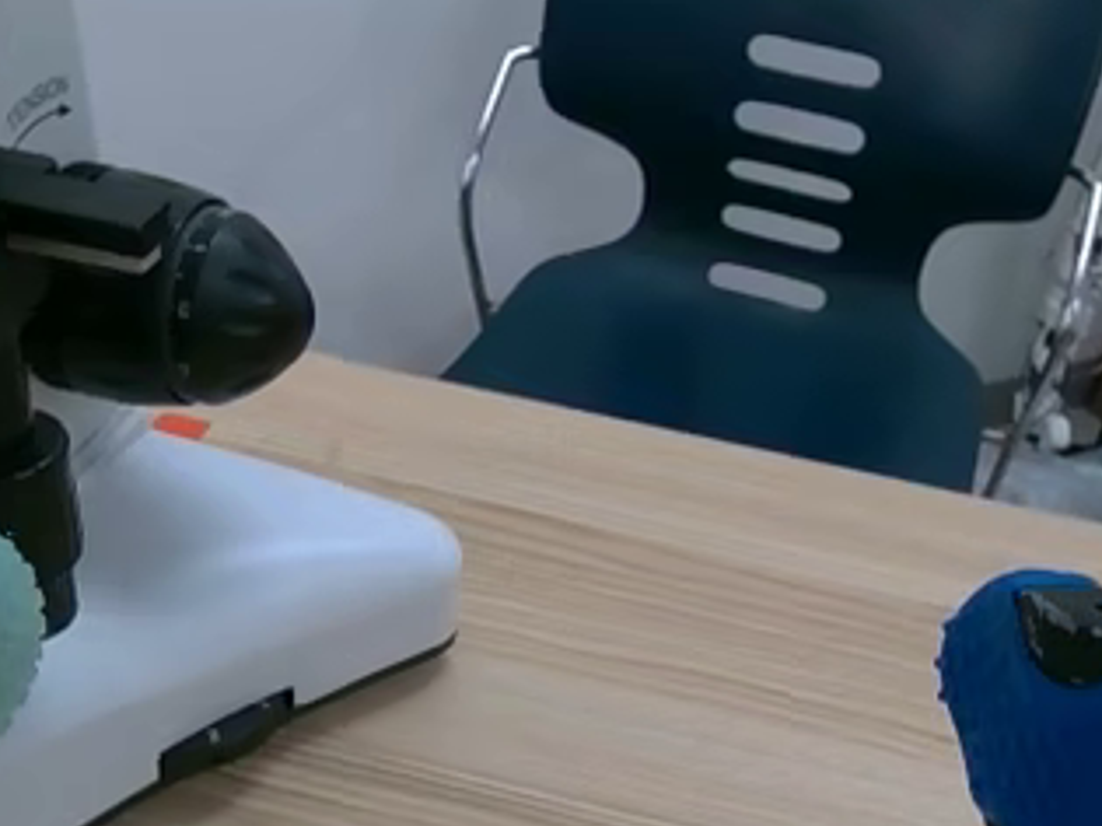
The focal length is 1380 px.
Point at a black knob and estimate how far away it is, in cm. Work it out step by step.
Location: (197, 330)
Edge pixels: (52, 383), (291, 267)
Size in pixels = √((291 - 52)² + (383 - 267)²) = 266 px
Real size ≈ 6.3 cm
Distance from the camera = focal length · real size / size in pixels = 1380 · 6.3 / 266 = 32.7 cm
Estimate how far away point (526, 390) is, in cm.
116.9
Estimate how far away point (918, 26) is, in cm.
107.9
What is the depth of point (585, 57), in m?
1.14
